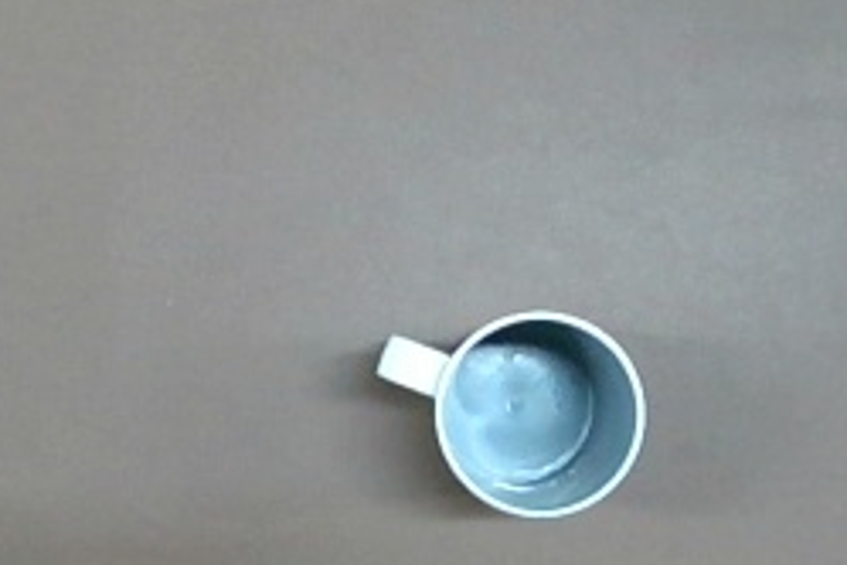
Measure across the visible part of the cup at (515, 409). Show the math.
True size ≈ 8.9 cm
Endpoints: (498, 321), (536, 515)
Size in pixels = √((536 − 498)² + (515 − 321)²) = 198 px
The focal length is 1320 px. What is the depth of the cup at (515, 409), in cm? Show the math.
Distance from the camera = focal length × true size ÷ size in pixels = 1320 × 8.9 ÷ 198 = 59.3 cm
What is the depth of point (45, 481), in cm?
62.8
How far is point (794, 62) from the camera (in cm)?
59.3
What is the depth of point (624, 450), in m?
0.54
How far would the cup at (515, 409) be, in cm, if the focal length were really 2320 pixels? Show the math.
Distance from the camera = focal length × true size ÷ size in pixels = 2320 × 8.9 ÷ 198 = 104.3 cm
